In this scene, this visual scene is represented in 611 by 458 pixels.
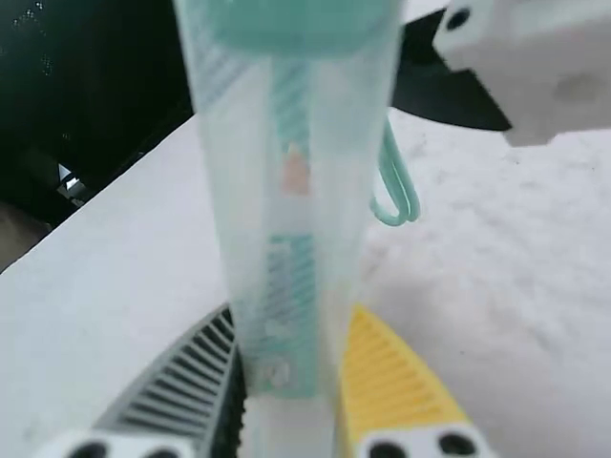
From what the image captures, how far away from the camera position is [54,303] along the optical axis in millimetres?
405

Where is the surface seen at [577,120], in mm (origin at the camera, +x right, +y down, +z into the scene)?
(60, -24, 95)

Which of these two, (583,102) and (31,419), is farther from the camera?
(31,419)

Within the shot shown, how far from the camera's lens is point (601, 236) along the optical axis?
22.2 cm

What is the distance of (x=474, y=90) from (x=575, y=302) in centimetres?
15.8

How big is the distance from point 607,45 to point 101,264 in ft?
1.379

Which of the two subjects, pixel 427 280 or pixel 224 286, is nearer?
pixel 427 280

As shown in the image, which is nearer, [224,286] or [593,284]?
[593,284]

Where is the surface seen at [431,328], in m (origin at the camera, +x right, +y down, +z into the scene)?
(0.068, 0.054, 0.232)

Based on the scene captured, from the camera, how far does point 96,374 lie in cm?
32.5

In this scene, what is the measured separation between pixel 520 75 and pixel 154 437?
99 mm

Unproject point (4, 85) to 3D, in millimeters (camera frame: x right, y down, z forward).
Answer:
(-371, -177, 531)

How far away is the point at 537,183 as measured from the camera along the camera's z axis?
0.257 m

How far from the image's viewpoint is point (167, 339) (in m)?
0.315

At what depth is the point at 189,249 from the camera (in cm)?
36.5

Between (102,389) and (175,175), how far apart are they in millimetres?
218

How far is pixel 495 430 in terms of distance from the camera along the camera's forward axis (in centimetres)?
19.2

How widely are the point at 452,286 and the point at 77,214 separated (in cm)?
42.1

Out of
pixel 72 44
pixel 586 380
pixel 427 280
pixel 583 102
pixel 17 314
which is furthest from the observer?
pixel 72 44

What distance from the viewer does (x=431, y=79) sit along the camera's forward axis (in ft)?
0.343

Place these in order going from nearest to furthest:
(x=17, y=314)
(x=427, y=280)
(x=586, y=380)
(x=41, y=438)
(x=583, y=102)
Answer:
1. (x=583, y=102)
2. (x=586, y=380)
3. (x=427, y=280)
4. (x=41, y=438)
5. (x=17, y=314)

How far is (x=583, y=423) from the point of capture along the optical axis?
0.179m

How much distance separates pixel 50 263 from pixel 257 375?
427 mm
